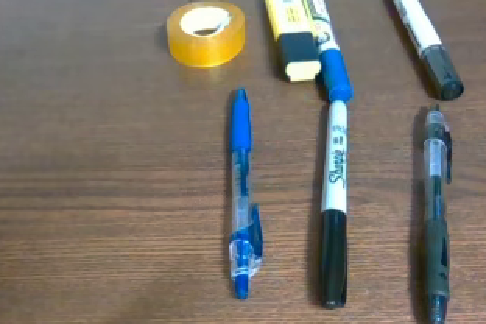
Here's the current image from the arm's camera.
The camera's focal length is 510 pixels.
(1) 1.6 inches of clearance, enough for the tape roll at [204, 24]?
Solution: No.
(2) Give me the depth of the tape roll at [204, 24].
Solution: About 14.0 inches.
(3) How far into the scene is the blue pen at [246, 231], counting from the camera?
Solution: About 9.7 inches.
